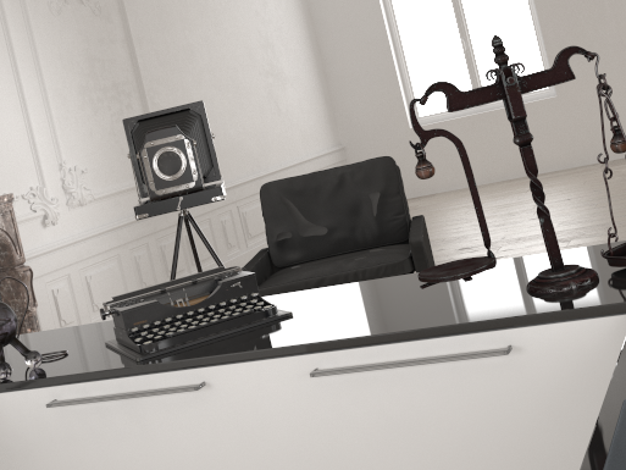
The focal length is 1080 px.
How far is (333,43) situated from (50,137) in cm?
604

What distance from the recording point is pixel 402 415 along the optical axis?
80.0 inches

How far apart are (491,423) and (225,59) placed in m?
9.12

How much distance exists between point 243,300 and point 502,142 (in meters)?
10.6

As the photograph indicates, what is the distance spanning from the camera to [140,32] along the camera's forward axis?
9.29m

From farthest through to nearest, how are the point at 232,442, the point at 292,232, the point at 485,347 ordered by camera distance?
the point at 292,232 > the point at 232,442 > the point at 485,347

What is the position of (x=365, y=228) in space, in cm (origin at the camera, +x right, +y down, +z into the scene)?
(29, -4, 609)

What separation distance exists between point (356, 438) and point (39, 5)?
21.6 feet

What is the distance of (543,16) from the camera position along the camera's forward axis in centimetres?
1228

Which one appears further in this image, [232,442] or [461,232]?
[461,232]

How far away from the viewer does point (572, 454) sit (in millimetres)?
1935

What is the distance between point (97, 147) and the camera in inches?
329

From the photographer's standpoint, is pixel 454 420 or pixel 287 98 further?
pixel 287 98

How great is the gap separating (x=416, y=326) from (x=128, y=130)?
466cm

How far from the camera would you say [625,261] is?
2067 mm

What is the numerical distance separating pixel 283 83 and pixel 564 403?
1035 centimetres

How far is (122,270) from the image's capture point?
8.41m

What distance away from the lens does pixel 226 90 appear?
10.7m

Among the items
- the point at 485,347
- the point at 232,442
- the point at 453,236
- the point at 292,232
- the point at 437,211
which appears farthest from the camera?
the point at 437,211

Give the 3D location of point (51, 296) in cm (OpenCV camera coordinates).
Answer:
(-184, 43, 754)

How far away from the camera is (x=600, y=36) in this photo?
477 inches

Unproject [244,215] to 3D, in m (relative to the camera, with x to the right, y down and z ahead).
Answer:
(-0.67, -0.19, 10.56)

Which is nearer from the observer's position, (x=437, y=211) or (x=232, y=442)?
(x=232, y=442)
